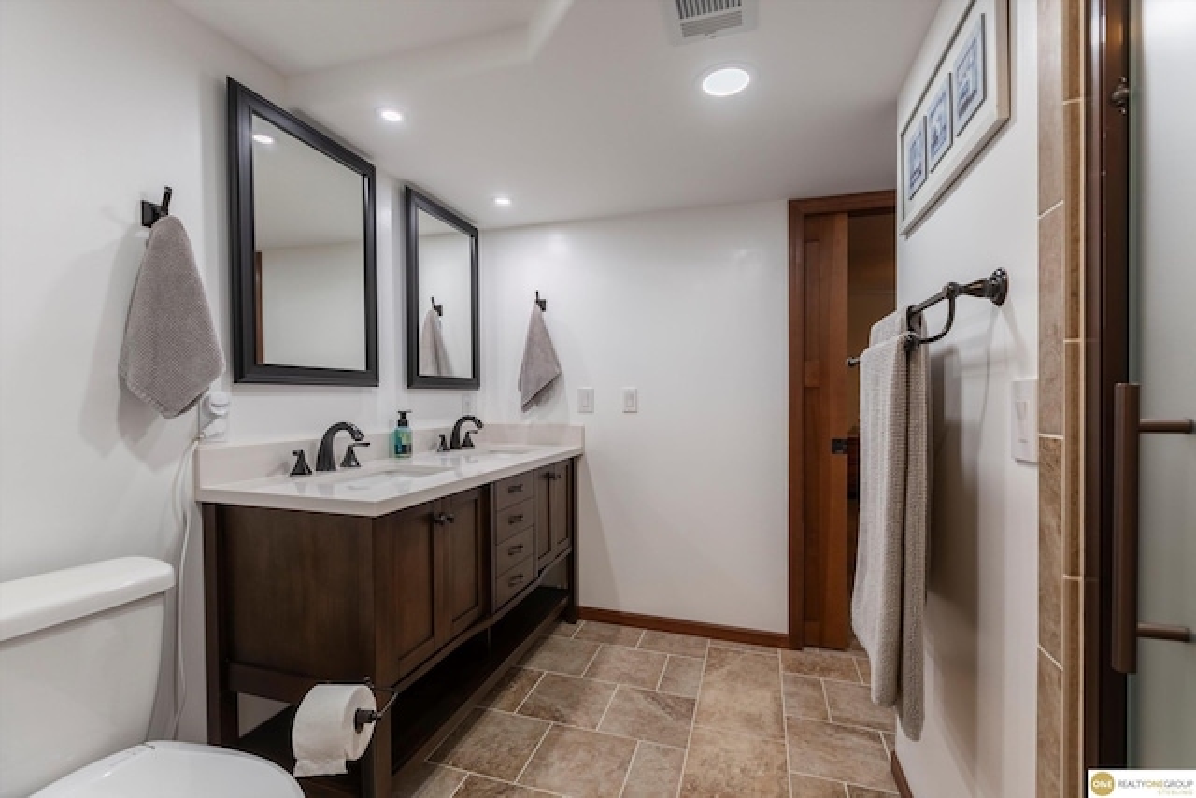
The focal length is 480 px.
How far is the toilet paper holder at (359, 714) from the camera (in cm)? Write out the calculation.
Edges: (321, 684), (357, 733)
Real span ≈ 14.2 cm
Apparent span = √((357 - 321)² + (733 - 684)²) = 61 px
Depth = focal length · real span / apparent span = 480 · 14.2 / 61 = 111.7 cm
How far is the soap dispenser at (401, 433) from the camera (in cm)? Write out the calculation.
Edges: (401, 409), (402, 457)
Real span ≈ 20.7 cm
Apparent span = √((402 - 401)² + (457 - 409)²) = 48 px
Depth = focal length · real span / apparent span = 480 · 20.7 / 48 = 207.0 cm
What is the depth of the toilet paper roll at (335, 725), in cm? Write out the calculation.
Edges: (334, 683), (334, 775)
Real span ≈ 20.3 cm
Apparent span = 775 - 683 = 92 px
Depth = focal length · real span / apparent span = 480 · 20.3 / 92 = 105.9 cm
